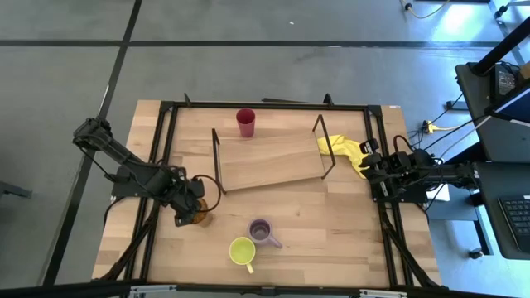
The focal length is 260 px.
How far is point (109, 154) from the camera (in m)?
0.65
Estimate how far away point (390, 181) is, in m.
0.92
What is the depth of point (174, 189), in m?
0.69
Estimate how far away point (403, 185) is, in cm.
91.1
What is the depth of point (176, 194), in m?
0.69
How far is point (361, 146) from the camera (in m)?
0.84
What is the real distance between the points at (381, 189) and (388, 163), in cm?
8.2
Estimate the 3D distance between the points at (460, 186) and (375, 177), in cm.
39.7
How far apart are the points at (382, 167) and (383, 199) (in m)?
0.09
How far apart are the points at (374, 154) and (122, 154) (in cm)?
69.0
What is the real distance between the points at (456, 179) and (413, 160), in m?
0.27
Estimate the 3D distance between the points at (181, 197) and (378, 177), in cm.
55.5
